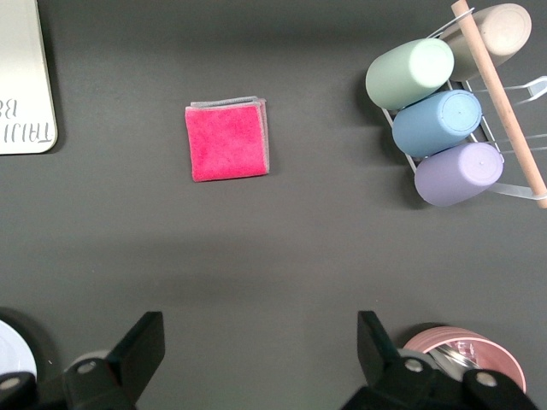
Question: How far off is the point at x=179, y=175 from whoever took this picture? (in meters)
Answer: 0.533 meters.

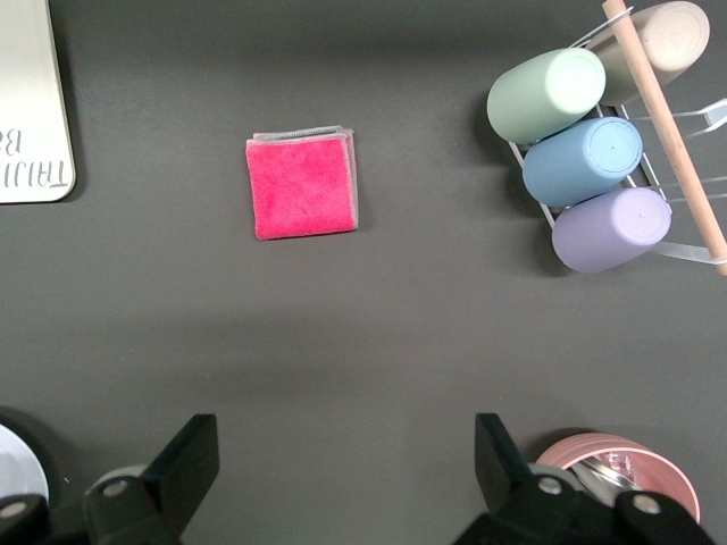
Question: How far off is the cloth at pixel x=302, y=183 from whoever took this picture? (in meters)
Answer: 0.506 meters.

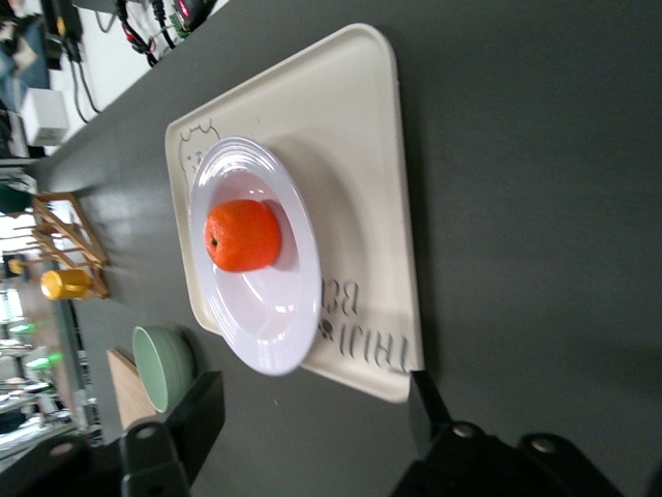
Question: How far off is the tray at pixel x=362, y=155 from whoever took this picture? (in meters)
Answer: 0.285 meters.

